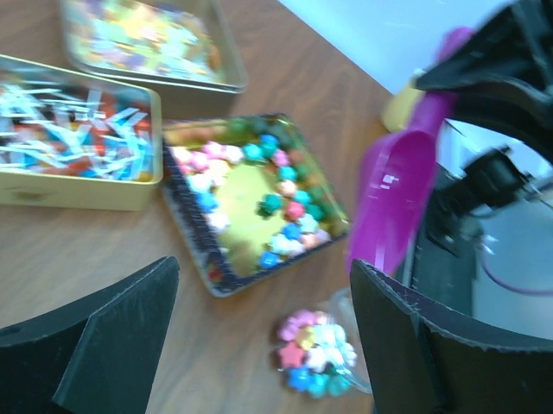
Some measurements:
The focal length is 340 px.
Query: Is the gummy tin near 199,86 less than 500mm from the camera? Answer yes or no.
Result: Yes.
Query: How far from the camera would you say the wrapped-candy tin near 78,195 is, in mm?
Result: Approx. 279mm.
Query: Depth reading at the multicolour tin near 197,251, in mm?
Result: Approx. 320mm.
Query: Which is farther from the spot the photo was taken from, pixel 322,122 or pixel 444,340?
Result: Pixel 322,122.
Query: depth of pixel 475,14
I need it in mm.
Result: Approx. 633mm.
